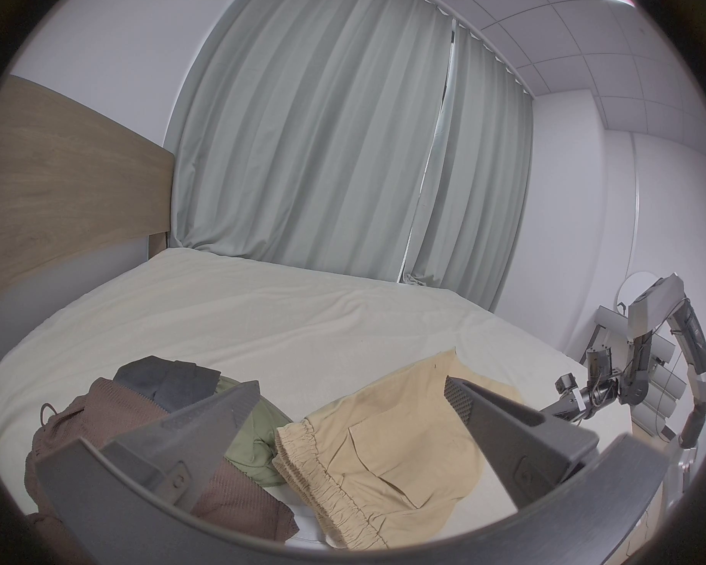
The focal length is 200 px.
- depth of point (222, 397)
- The depth is 6.3 centimeters.
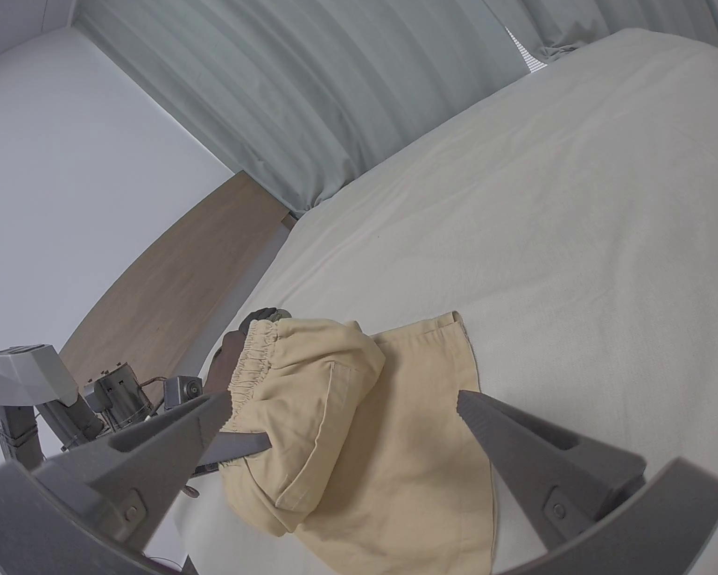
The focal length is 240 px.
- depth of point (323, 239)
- The depth is 82.4 centimeters.
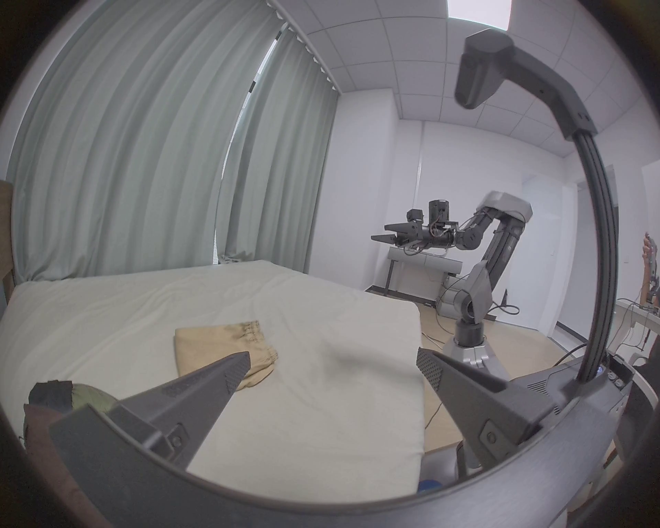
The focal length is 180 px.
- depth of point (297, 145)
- The depth is 169.2 centimeters.
